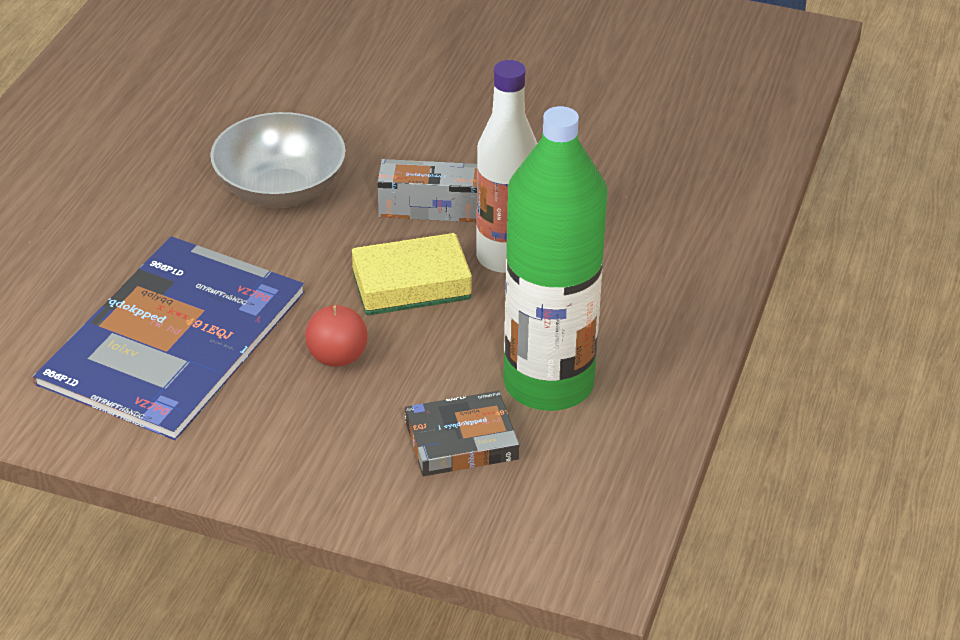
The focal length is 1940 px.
> Estimate the camera's range to the book at (x=170, y=337).
(a) 1.06 m
(b) 1.89 m
(b)
> Say the depth of the sponge at (x=411, y=274).
(a) 3.98 m
(b) 1.93 m
(b)
> How far does the book at (x=170, y=337) sit from the bottle at (x=554, y=269)?
(a) 0.41 m
(b) 0.19 m
(a)
> Which one's nearer, the box at (x=461, y=433) or the spot at pixel (x=836, y=587)?
(a) the box at (x=461, y=433)
(b) the spot at pixel (x=836, y=587)
(a)
